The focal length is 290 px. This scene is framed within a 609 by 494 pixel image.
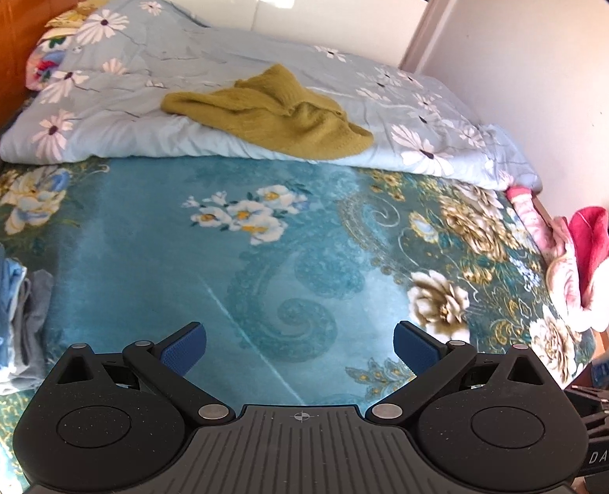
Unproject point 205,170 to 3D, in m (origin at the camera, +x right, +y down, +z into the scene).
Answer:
(-0.201, -0.157, 0.563)

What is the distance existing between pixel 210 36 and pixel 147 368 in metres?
1.443

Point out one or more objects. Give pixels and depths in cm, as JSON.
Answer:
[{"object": "pale daisy-print quilt", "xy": [108, 107], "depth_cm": 51.5}, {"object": "teal floral bedspread", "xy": [147, 241], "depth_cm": 43.4}, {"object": "olive knit garment", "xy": [273, 107], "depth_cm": 57.9}]

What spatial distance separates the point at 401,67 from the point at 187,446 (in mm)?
2232

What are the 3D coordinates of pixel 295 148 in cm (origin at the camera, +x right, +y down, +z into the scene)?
(-1.8, -20.3, 57.9)

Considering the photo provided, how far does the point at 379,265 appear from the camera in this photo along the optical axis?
520 millimetres

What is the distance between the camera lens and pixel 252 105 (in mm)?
576

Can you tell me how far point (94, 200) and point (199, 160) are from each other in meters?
0.237

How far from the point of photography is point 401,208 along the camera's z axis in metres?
0.640

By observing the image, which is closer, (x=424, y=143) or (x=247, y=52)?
(x=424, y=143)

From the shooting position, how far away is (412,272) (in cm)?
52.9

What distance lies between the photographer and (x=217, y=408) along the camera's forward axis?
5.9 cm

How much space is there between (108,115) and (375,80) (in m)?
1.076

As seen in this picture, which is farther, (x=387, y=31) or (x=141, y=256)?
(x=387, y=31)

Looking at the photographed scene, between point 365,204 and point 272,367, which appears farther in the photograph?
point 365,204

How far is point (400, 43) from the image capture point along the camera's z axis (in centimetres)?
153.4

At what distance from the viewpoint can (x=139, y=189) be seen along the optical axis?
1.614 ft

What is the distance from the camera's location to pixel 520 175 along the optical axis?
2.939ft
